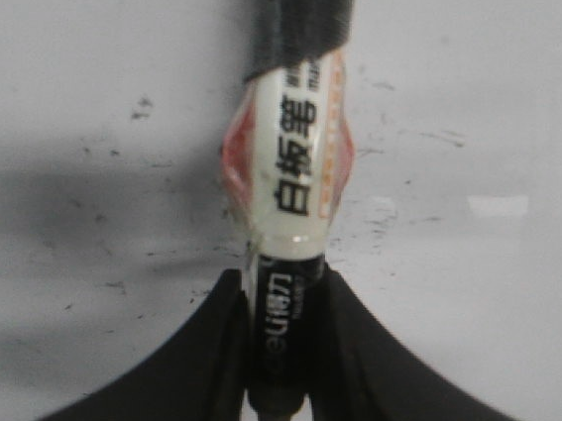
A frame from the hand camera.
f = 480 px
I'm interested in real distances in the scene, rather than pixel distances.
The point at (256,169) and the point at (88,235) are 71 mm apart.
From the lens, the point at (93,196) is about 136 mm away.
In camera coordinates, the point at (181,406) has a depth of 64 mm.
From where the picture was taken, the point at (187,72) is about 112 mm away.
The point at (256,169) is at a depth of 99 mm.
